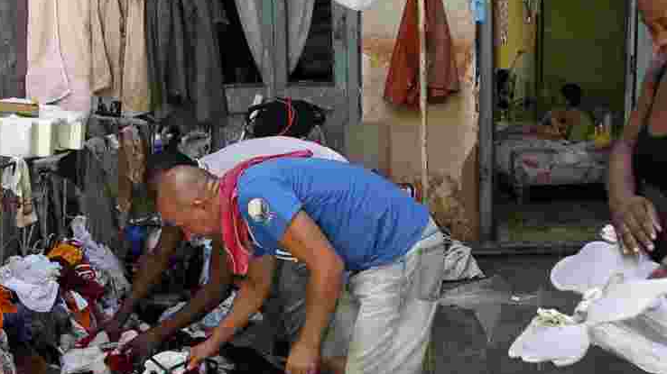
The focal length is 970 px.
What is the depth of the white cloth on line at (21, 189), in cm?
390.6
